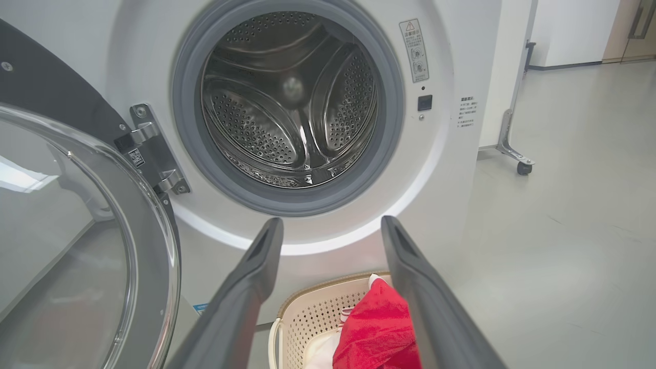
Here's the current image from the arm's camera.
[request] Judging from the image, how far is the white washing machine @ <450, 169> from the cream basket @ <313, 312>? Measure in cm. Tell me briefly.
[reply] About 36.8 centimeters, straight-line.
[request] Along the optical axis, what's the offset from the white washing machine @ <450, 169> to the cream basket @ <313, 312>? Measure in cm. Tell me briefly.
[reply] Approximately 11.8 centimeters.
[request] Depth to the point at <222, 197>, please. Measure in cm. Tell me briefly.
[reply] Its depth is about 38.9 centimeters.
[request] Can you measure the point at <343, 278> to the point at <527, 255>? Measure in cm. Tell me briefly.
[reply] Estimated: 63.3 centimeters.
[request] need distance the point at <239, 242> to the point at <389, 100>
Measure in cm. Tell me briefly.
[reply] approx 32.7 centimeters
